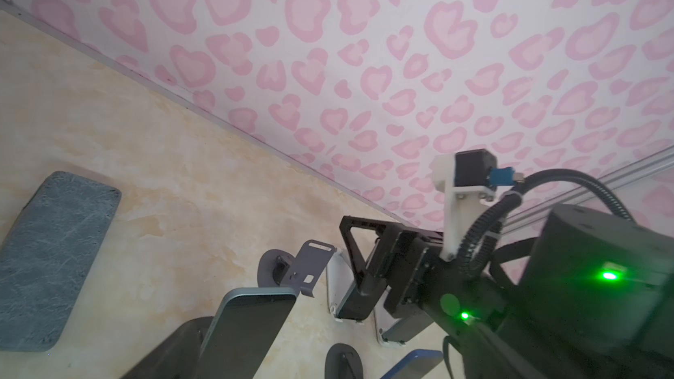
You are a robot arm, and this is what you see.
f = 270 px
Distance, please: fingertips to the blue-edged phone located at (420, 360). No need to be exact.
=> approx. 12 in
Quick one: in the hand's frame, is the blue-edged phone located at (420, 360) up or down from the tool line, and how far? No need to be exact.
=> down by 10 in
